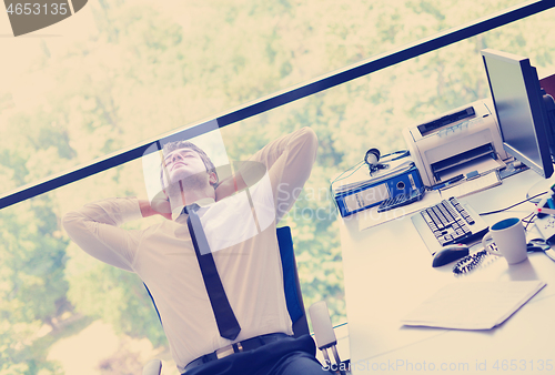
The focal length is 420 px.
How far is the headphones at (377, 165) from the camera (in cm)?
193.2
